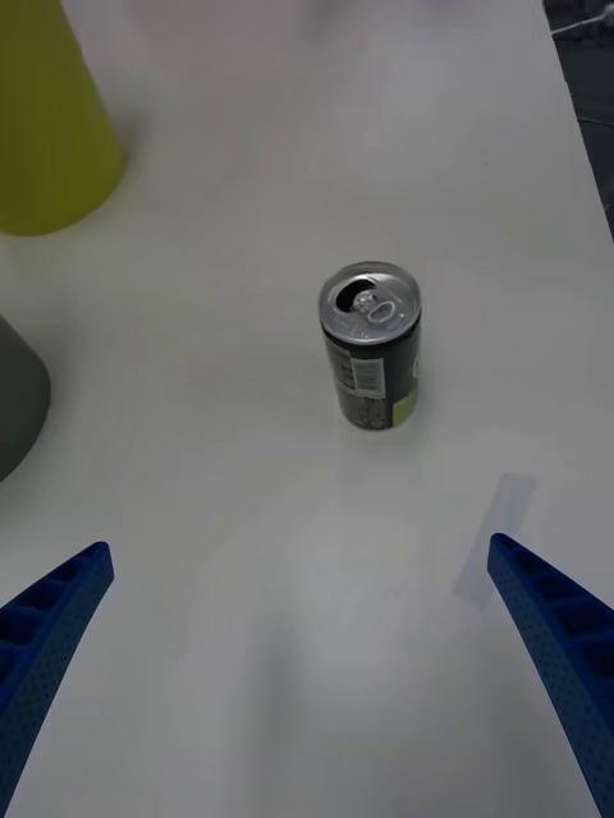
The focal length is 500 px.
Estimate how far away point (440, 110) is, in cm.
46.2
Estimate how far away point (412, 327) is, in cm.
24.5
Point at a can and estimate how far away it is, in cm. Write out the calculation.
Location: (371, 347)
Edges: (325, 345), (418, 345)
Span in pixels = 418 - 325 = 93 px
Actual span ≈ 4.8 cm
Distance from the camera = focal length × actual span / span in pixels = 500 × 4.8 / 93 = 25.8 cm
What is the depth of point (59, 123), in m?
0.414
